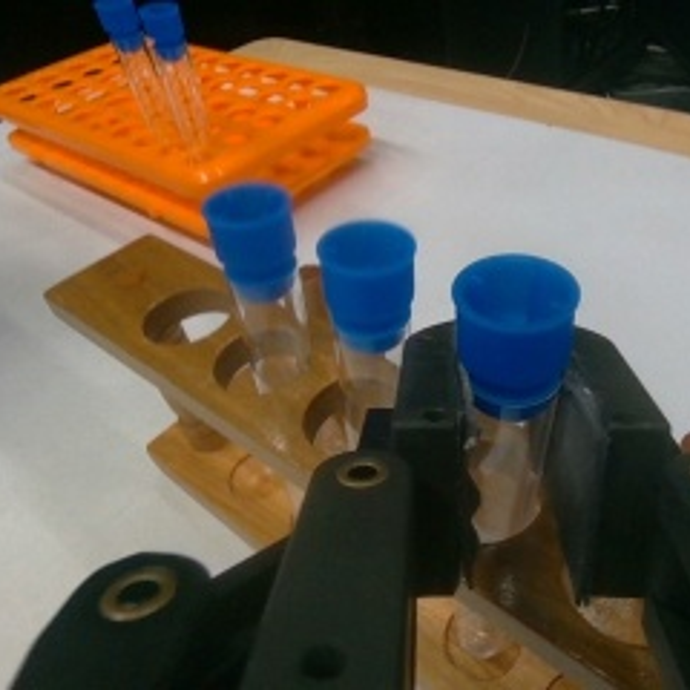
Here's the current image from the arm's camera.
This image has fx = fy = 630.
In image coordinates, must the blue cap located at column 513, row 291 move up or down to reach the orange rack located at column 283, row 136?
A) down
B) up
B) up
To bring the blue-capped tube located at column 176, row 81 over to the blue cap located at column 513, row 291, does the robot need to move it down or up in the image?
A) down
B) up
A) down
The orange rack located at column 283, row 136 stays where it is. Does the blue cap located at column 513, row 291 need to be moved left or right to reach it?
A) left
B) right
A) left
